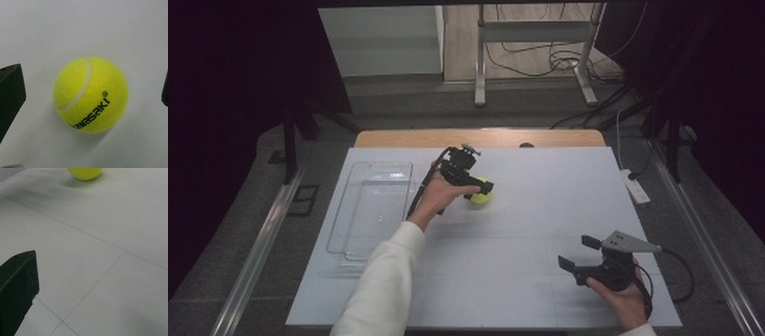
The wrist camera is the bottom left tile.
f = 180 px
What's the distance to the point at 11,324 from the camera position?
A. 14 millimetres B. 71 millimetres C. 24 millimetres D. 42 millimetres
B
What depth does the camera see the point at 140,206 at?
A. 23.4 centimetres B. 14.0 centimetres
A
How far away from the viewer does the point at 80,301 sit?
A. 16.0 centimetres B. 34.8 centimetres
A
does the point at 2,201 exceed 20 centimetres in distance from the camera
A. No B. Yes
B
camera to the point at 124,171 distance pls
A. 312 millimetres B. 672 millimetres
A
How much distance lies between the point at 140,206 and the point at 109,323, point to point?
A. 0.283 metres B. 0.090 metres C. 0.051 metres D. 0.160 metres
D
